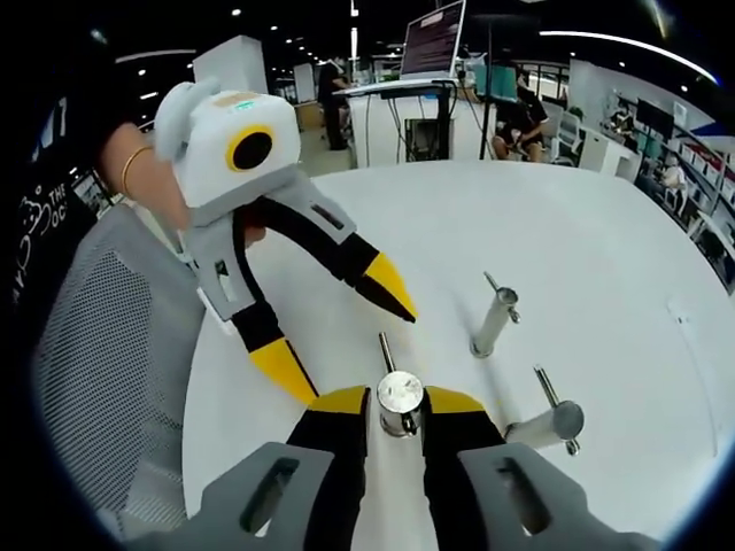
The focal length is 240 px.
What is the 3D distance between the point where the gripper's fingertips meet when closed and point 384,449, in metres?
0.04

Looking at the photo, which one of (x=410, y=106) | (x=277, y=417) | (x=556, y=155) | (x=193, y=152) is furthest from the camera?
(x=556, y=155)

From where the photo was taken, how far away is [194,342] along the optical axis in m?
0.20

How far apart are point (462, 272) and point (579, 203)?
1.099 feet

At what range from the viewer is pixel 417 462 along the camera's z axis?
0.12 meters

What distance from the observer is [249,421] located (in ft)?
0.45

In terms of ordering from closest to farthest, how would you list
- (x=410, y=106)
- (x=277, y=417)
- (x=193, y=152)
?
(x=193, y=152), (x=277, y=417), (x=410, y=106)

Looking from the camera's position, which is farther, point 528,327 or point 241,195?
point 528,327

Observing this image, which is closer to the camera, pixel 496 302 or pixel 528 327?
pixel 496 302

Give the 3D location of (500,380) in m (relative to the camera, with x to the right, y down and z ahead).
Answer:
(0.084, 0.072, 0.150)

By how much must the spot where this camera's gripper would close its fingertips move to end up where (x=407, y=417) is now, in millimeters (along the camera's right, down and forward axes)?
(7, -1, -30)

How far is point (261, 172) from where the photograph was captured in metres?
0.11

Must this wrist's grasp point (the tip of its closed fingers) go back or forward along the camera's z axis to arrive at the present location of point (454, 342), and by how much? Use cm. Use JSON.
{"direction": "forward", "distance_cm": 5.0}

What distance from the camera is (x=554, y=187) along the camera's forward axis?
1.204 ft

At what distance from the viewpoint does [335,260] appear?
14.9 centimetres

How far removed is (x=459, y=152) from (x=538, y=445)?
210.8cm

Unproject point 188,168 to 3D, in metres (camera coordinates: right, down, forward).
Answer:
(-0.089, -0.052, 0.076)

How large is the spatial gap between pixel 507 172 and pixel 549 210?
0.482 feet

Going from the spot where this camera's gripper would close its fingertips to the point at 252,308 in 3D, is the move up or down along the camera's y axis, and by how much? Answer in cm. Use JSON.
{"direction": "up", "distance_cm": 4.8}

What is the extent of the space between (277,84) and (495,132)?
392.7cm

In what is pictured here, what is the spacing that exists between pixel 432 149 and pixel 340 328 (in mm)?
2373

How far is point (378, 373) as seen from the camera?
0.537ft

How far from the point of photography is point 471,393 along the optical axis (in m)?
0.15

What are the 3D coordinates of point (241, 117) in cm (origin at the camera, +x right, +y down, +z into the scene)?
(-6.3, -7.3, 7.7)

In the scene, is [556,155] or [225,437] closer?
[225,437]

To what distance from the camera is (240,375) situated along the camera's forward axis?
16.3 cm

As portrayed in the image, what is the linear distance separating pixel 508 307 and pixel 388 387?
7.7 centimetres
